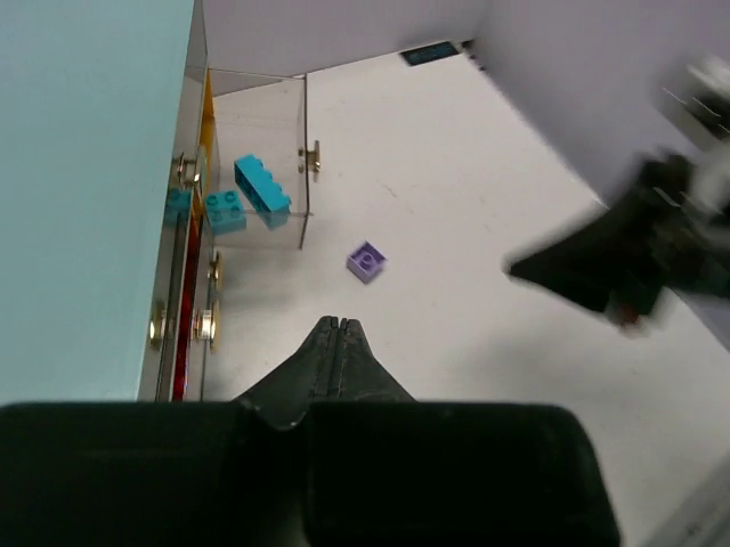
<question>how far is the hand from the teal lego seen at (x=224, y=207) at the finger tips
Use millimetres. Just the number.</question>
<answer>285</answer>
<question>how far is the hand from the lavender lego seen at (x=366, y=262) at the finger tips
Use millimetres. Just the number.</question>
<answer>356</answer>
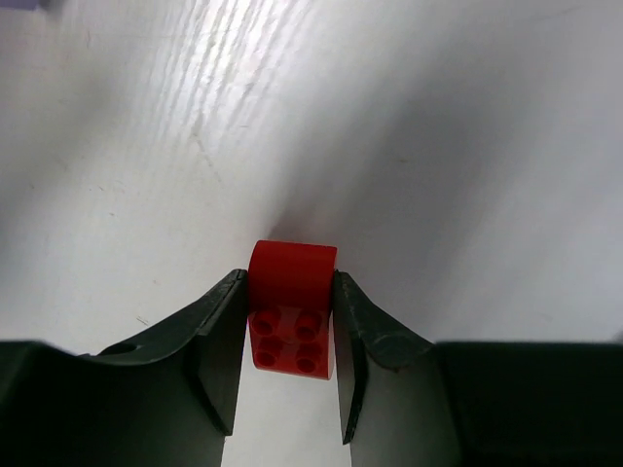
<question>how far is the hand from the red two-by-four studded plastic brick seen at (x=290, y=274) at the finger tips
Use millimetres. Just the number.</question>
<answer>11</answer>
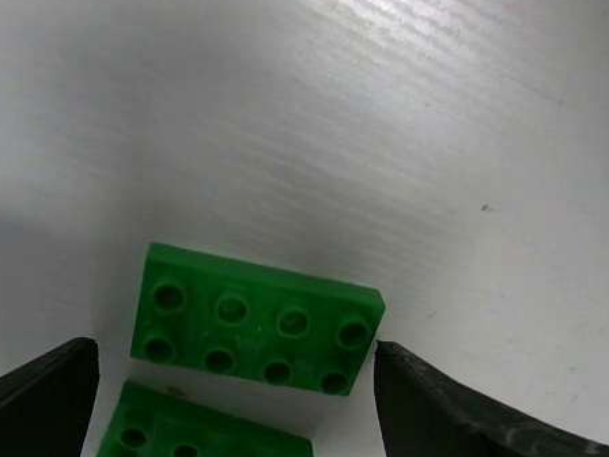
<question>how far is the hand from the small green brick seen at (x=215, y=314) at the finger tips
Use millimetres. Just the number.</question>
<answer>17</answer>
